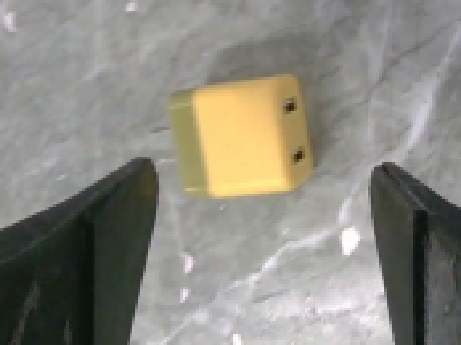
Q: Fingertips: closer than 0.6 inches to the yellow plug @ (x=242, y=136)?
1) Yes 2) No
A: 2
